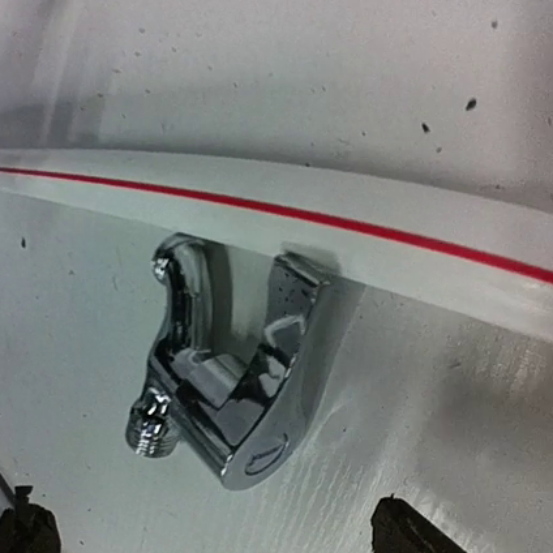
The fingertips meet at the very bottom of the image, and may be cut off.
* **fingertips to the silver faucet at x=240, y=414:** 0.03m.
